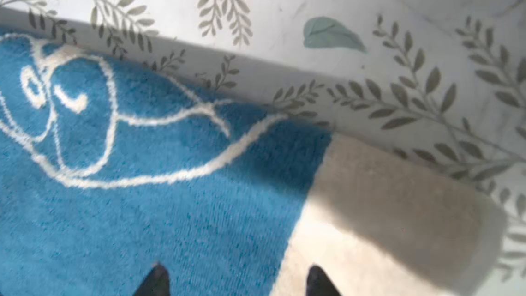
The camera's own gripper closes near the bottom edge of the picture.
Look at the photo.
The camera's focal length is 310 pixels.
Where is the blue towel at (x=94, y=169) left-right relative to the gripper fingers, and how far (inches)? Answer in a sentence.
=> The arm's lateral step to align the jaws with the blue towel at (x=94, y=169) is 2.7 in left.
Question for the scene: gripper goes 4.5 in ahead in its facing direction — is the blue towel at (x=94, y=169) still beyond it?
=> No
